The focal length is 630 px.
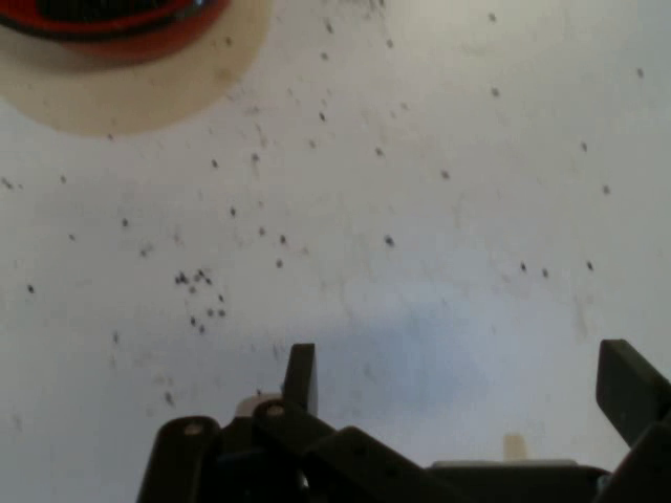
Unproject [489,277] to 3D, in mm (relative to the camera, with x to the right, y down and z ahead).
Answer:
(71, 11, 291)

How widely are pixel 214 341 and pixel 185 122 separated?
0.384 feet

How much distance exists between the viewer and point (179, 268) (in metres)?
0.300

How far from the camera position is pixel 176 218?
0.309m

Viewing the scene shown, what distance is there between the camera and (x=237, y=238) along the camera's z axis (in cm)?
30.4

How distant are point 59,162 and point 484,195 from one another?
0.213 metres

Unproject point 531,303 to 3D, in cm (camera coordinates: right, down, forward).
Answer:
(8.8, 2.2, 28.5)

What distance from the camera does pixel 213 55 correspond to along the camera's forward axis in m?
0.341

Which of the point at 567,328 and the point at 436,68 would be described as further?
the point at 436,68

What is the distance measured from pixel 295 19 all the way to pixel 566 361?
0.223m

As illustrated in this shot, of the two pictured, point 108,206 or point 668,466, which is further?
point 108,206

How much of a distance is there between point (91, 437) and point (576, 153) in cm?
25.8

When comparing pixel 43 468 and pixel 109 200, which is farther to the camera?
pixel 109 200

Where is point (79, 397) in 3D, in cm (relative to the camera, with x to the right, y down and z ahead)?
(-11.3, 6.4, 28.2)

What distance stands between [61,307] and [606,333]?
246 millimetres

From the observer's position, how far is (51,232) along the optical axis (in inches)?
12.21

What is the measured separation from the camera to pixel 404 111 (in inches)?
12.74

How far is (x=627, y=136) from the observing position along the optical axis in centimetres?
31.1

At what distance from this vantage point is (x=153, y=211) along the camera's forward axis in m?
0.311

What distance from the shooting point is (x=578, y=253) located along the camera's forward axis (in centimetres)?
29.2

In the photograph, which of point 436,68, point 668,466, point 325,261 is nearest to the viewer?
point 668,466

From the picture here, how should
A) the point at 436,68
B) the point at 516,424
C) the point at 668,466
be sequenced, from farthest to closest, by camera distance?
the point at 436,68
the point at 516,424
the point at 668,466

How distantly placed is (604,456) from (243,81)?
246 mm
